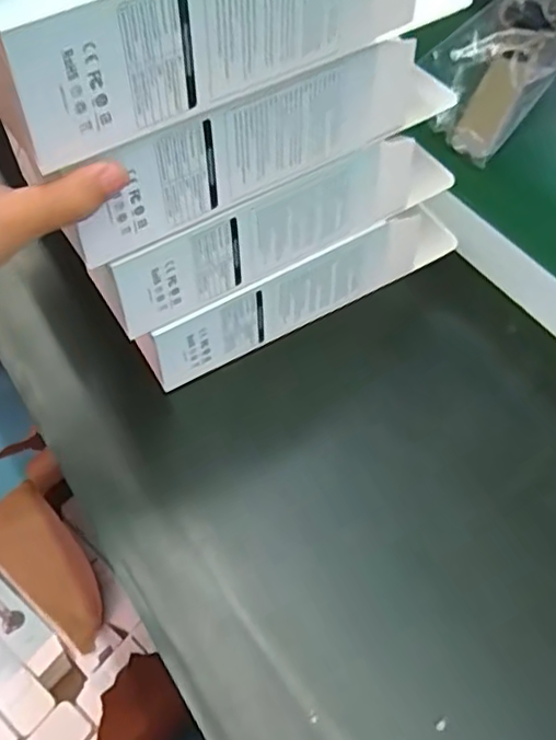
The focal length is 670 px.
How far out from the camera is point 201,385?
16.55 inches

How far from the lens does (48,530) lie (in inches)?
39.70

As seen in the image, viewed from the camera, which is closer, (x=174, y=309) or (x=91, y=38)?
(x=91, y=38)

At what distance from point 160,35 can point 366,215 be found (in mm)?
188

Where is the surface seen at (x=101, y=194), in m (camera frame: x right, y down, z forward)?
(-0.072, -0.071, 0.267)

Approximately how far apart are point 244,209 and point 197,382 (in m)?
0.125

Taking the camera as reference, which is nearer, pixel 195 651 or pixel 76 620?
pixel 195 651

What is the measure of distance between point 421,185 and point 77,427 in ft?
0.850

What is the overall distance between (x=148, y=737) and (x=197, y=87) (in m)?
0.829

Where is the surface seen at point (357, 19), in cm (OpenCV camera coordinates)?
(3.5, -15.5, 29.6)

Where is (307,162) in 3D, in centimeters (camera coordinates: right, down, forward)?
(1.4, -10.6, 34.2)

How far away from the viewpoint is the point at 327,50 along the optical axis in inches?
11.70

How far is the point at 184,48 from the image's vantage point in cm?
25.4

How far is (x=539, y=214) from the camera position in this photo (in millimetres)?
545

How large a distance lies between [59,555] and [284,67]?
0.886 m

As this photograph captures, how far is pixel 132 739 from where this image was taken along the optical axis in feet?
2.724

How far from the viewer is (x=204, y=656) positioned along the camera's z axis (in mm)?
338

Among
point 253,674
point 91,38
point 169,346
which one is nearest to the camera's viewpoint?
point 91,38

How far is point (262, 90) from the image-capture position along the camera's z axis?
0.291m

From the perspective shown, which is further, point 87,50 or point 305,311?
point 305,311

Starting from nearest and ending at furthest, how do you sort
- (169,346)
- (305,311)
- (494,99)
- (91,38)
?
(91,38) < (169,346) < (305,311) < (494,99)

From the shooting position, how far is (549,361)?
1.425 feet
